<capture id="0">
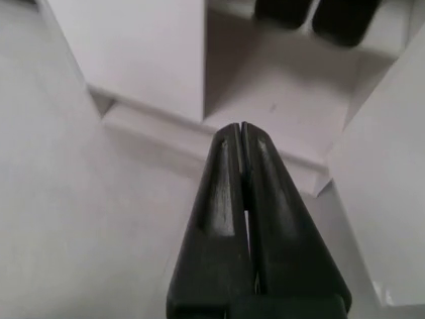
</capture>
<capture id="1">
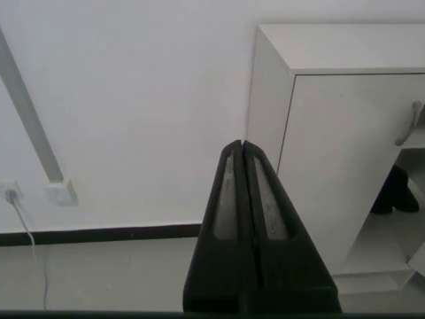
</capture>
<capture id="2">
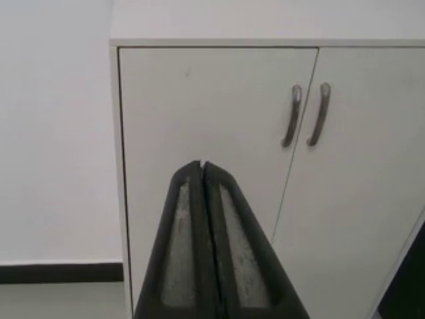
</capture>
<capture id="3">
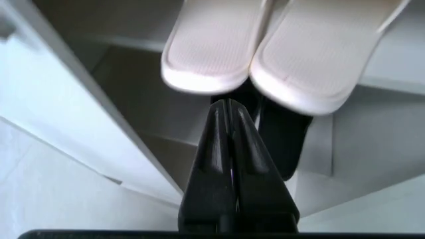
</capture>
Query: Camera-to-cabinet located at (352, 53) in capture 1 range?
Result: 20 in
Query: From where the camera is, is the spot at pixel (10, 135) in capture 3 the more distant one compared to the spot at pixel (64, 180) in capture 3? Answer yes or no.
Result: Yes
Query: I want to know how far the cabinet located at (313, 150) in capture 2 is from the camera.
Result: 26 in
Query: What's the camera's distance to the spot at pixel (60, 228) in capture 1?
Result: 43 in
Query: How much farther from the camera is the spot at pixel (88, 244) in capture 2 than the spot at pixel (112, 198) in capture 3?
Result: 15 in
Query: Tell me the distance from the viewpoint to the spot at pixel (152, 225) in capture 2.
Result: 27 in
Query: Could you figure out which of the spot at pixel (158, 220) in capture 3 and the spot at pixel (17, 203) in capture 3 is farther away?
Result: The spot at pixel (17, 203) in capture 3
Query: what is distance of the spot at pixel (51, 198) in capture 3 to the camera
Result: 30 in
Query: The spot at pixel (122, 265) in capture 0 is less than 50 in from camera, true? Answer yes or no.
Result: Yes
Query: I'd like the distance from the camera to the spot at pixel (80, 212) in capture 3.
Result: 29 in
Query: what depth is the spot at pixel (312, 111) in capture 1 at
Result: 19 in
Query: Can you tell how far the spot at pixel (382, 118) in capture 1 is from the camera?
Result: 20 in
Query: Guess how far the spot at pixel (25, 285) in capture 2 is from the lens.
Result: 44 in
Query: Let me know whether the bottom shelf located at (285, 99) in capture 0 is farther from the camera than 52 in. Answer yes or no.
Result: No
